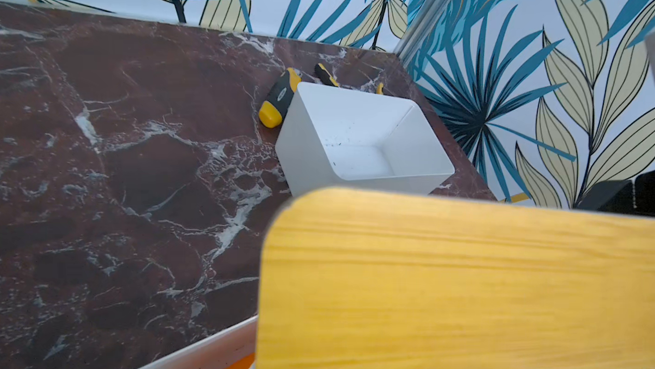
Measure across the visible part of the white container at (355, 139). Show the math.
Physical size: about 23.0 cm
Opposite edges: (277, 139), (436, 136)
Size in the image = sqrt((436 - 277)^2 + (139 - 136)^2) = 159 px
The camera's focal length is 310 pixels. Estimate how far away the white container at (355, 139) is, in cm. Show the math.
Distance from the camera = focal length * physical size / size in the image = 310 * 23.0 / 159 = 44.8 cm
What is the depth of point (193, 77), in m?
0.402
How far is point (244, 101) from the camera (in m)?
0.428
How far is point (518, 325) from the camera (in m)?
0.075
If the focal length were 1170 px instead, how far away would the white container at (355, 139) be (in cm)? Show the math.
Distance from the camera = focal length * physical size / size in the image = 1170 * 23.0 / 159 = 169.2 cm
